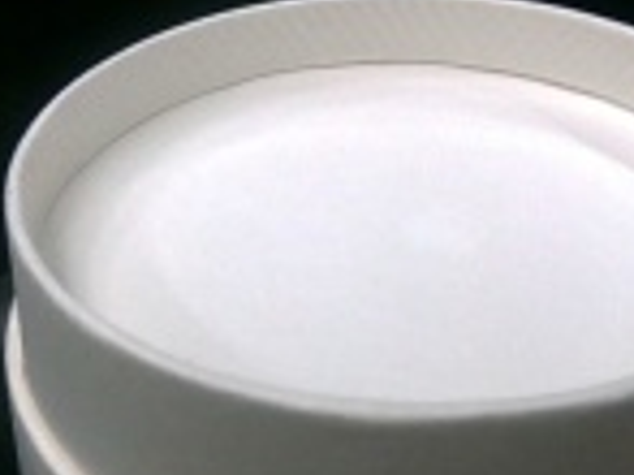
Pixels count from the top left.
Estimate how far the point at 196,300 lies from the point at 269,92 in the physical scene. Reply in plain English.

It comes to 1 in.

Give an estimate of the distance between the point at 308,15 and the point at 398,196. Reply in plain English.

The distance is about 1 in.

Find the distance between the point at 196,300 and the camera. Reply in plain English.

It's roughly 3 in from the lens.

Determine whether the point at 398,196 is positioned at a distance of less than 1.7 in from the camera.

no

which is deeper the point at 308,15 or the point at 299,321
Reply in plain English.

The point at 308,15, it's more distant.

